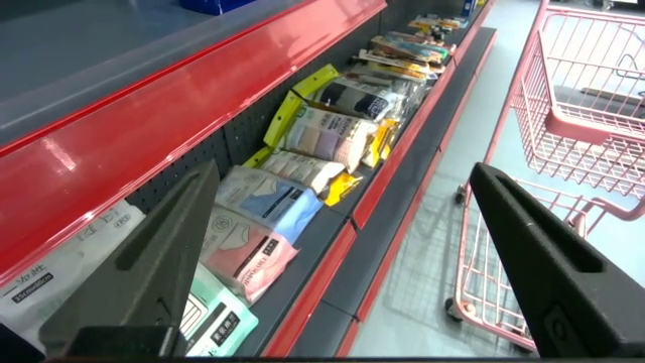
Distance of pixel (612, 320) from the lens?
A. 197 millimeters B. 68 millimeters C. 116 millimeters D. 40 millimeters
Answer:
B.
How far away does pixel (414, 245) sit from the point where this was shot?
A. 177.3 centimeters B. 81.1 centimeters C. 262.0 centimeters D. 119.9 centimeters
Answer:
D.
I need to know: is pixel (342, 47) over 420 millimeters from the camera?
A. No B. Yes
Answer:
B.
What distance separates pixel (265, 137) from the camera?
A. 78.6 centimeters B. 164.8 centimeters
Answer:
A.
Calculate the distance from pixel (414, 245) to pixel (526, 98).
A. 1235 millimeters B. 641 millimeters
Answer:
B.
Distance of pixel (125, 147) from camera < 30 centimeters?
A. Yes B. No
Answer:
A.
